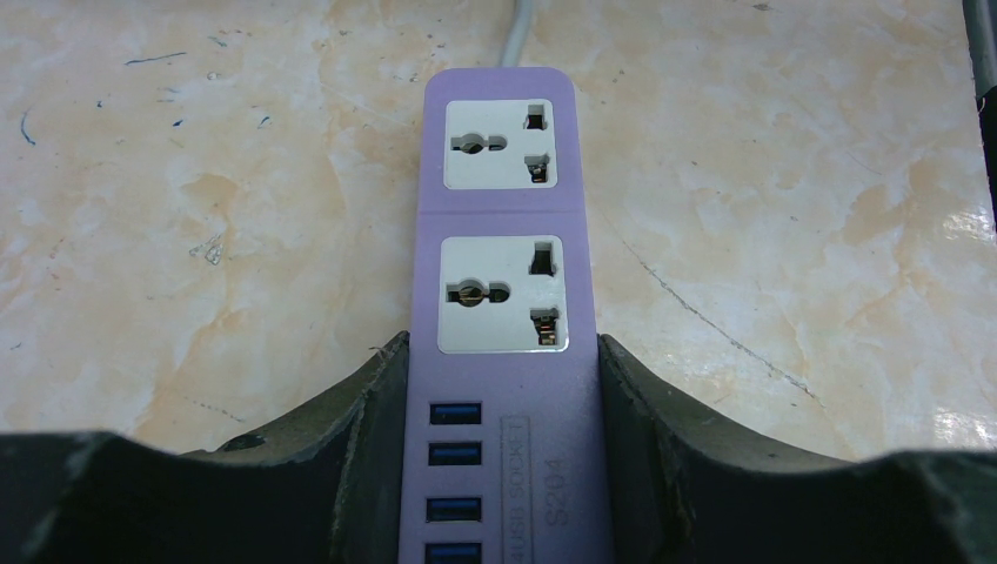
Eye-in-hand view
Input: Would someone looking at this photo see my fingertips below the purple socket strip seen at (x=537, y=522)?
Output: No.
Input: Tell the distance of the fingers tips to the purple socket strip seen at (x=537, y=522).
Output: 5.0 centimetres, roughly.
